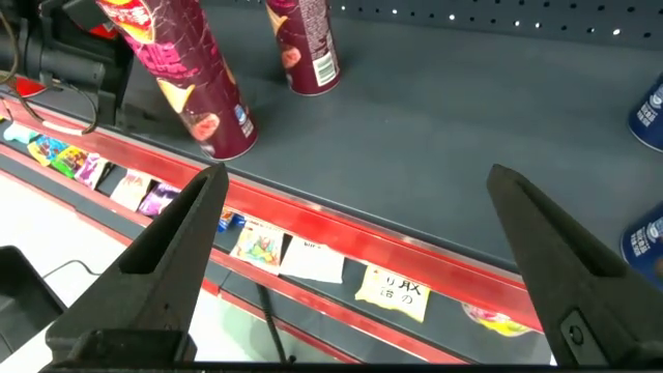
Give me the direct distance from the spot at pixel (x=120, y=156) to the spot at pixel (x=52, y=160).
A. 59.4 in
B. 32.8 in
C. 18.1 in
B. 32.8 in
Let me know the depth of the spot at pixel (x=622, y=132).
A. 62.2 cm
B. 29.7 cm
B. 29.7 cm
